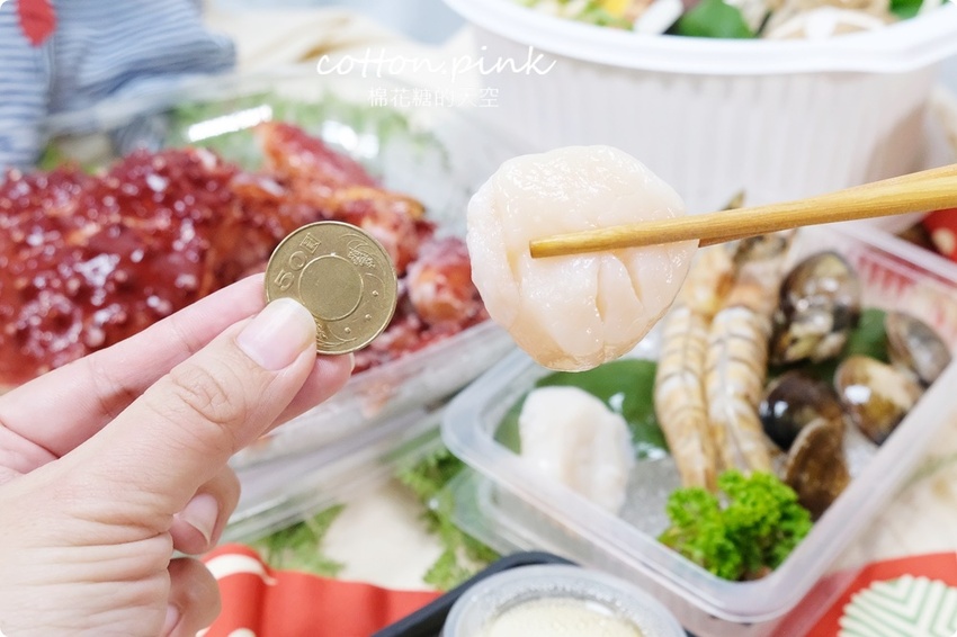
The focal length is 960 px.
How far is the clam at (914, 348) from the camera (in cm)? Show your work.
Edge pixels: (884, 318), (948, 365)
True span ≈ 3.2 cm
Apparent span = √((948 − 884)² + (365 − 318)²) = 79 px
Depth = focal length × true span ÷ apparent span = 960 × 3.2 ÷ 79 = 38.9 cm
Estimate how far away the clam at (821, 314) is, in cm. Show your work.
Edge pixels: (815, 252), (815, 363)
True span ≈ 4.6 cm
Apparent span = 363 − 252 = 111 px
Depth = focal length × true span ÷ apparent span = 960 × 4.6 ÷ 111 = 39.8 cm
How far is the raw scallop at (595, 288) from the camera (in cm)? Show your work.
Edge pixels: (468, 251), (696, 251)
True span ≈ 5.0 cm
Apparent span = 696 − 468 = 228 px
Depth = focal length × true span ÷ apparent span = 960 × 5.0 ÷ 228 = 21.1 cm
